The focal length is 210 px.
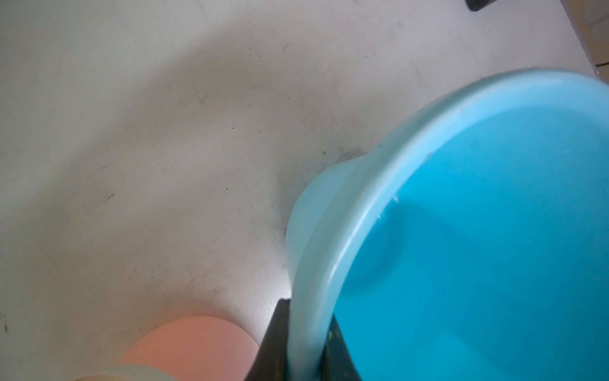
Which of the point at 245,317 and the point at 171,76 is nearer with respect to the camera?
the point at 171,76

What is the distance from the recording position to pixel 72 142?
0.731 ft

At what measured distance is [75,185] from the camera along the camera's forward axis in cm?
22.5

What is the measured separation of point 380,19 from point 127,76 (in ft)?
0.988

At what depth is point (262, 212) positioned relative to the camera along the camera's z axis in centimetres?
25.4

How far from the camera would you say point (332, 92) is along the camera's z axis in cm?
26.1

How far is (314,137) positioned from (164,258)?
8.51 inches

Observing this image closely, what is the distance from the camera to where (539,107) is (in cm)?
6.1

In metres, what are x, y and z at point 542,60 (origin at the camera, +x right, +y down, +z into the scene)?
(0.340, -0.171, 0.302)

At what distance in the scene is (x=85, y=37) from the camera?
222 mm

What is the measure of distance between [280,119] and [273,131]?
0.015 metres

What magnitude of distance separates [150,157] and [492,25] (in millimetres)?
464

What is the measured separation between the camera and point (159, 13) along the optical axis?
0.231 meters

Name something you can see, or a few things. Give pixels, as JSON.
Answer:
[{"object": "pink bucket", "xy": [191, 346]}]

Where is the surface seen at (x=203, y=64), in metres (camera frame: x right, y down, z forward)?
(-0.112, -0.131, 0.239)

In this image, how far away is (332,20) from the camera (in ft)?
0.846
